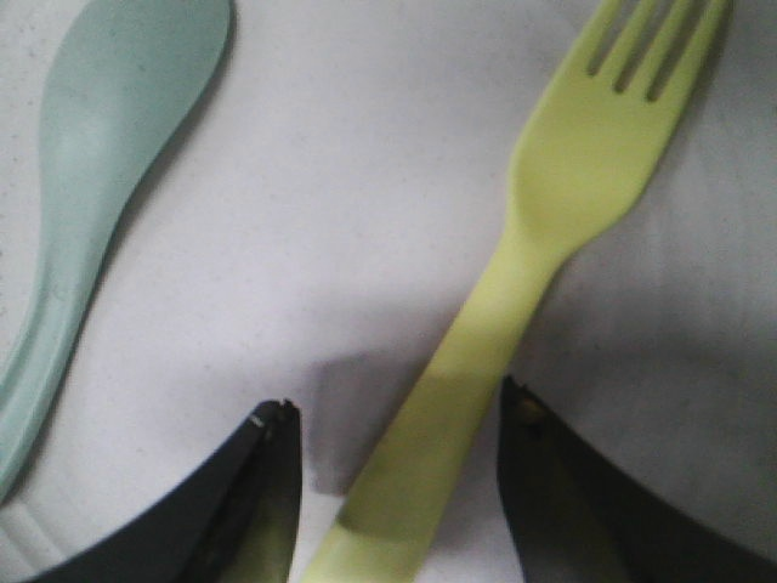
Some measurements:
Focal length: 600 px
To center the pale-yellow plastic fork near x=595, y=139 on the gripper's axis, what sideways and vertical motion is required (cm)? right: 3.8 cm, up: 5.5 cm
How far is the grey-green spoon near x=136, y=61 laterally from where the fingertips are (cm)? left: 5.7 cm
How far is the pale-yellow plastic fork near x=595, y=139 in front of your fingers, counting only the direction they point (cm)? about 2.2 cm
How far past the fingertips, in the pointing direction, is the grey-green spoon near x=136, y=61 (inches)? about 1.6 in
